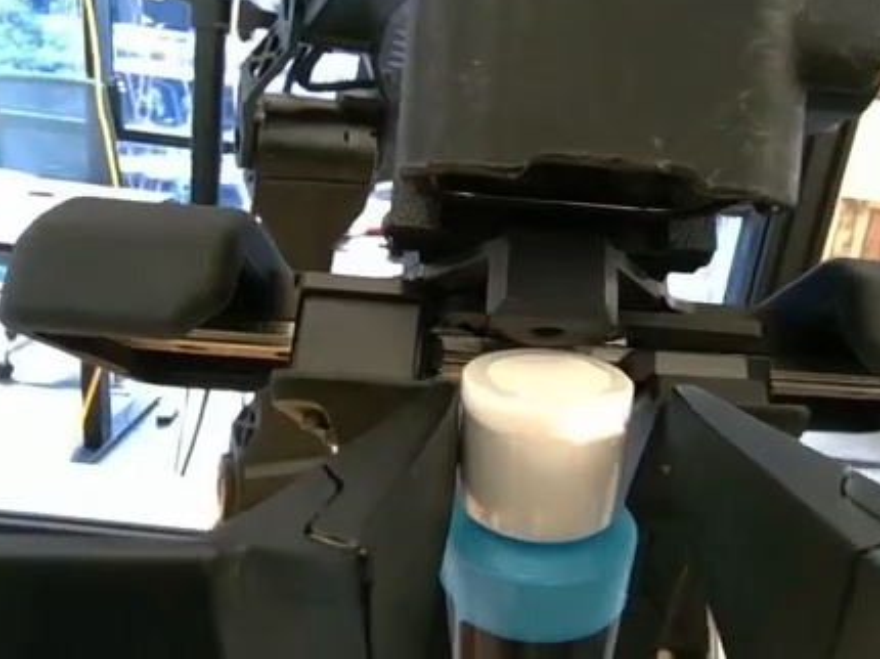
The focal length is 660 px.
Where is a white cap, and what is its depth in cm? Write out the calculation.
Position in the image: (547, 396)
Endpoints: (547, 350), (547, 541)
Size in pixels = 541 - 350 = 191 px
Real size ≈ 3.0 cm
Depth = focal length * real size / size in pixels = 660 * 3.0 / 191 = 10.4 cm
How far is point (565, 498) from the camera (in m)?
0.096
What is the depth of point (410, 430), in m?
0.085
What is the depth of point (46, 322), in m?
0.109
